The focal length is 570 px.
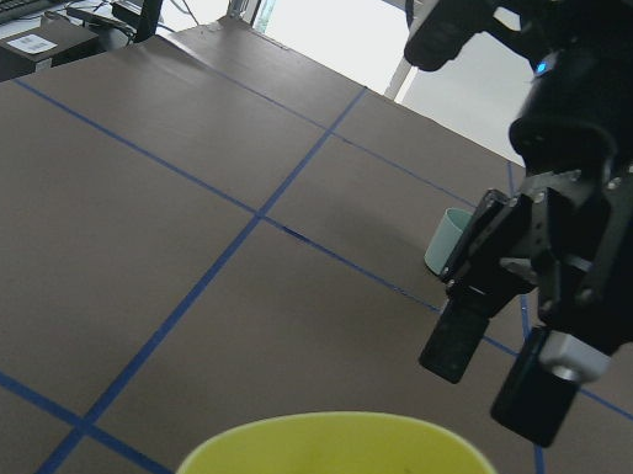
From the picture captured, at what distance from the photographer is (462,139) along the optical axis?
56.64 inches

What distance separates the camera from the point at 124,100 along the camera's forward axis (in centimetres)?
87.0

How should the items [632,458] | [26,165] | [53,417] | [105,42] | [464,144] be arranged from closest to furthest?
[53,417] < [26,165] < [632,458] < [105,42] < [464,144]

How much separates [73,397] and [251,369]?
16.8 cm

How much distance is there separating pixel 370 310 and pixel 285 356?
161 mm

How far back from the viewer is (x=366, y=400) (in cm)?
59.0

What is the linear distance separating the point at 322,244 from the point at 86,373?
1.268 feet

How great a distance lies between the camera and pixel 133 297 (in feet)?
1.839

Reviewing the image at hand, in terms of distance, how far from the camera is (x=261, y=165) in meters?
0.892

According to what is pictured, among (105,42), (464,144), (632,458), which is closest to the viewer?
(632,458)

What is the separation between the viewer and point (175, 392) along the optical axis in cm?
49.6

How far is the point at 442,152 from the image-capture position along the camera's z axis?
4.265 feet

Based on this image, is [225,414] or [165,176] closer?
[225,414]

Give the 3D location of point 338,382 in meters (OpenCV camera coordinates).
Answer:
(0.022, 0.149, 0.593)

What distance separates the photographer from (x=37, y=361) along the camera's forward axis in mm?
461

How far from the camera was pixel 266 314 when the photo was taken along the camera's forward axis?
0.626m

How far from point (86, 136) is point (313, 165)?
376 mm

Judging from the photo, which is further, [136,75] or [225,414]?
[136,75]

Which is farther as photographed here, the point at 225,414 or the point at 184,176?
the point at 184,176

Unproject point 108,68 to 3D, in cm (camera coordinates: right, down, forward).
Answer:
(-34.6, -28.2, 92.9)

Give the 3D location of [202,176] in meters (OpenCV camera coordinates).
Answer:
(-0.160, -0.085, 0.793)

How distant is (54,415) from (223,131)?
587 millimetres

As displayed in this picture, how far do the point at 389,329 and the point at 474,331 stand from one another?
15.72 inches
